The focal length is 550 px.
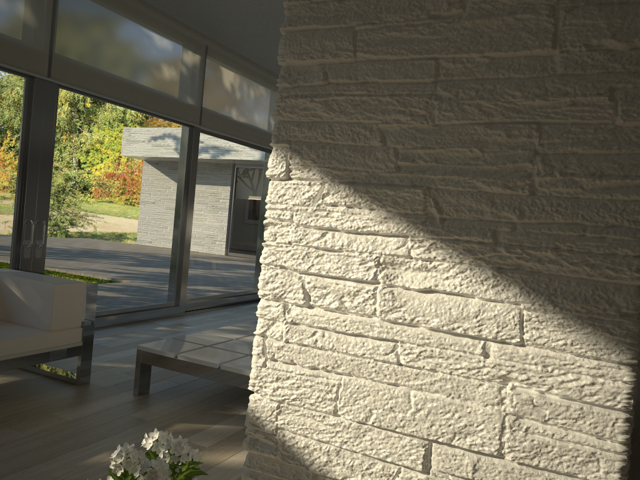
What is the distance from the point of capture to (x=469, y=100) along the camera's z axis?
970 mm

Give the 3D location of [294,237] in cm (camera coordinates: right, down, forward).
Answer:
(-5, 1, 112)

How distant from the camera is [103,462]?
245 cm

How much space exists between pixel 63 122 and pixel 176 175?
4.79 feet

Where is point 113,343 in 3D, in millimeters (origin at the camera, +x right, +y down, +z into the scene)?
(-1710, 915, 4587)

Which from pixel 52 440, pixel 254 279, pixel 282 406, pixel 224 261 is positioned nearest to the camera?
pixel 282 406

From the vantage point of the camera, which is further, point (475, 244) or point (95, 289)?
point (95, 289)

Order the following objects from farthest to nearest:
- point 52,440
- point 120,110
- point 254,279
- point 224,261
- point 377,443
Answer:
point 254,279 > point 224,261 > point 120,110 > point 52,440 > point 377,443

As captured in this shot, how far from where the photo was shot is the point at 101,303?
513 cm

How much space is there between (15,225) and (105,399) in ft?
6.02

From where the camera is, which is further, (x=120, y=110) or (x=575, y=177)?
(x=120, y=110)

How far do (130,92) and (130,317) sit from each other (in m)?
2.15

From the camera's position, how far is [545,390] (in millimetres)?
908

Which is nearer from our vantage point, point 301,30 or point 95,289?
point 301,30

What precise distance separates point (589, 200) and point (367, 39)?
1.64 feet

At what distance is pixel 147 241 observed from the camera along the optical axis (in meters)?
5.59

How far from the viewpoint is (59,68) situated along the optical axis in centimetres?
445

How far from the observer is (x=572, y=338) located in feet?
2.92

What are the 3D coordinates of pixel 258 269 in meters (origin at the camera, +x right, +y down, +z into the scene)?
(-0.85, 0.51, 7.68)

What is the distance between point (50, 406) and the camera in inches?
120

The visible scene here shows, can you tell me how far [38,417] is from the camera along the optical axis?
2.88m

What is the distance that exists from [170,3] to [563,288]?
5.10 m

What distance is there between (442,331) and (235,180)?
6.21m
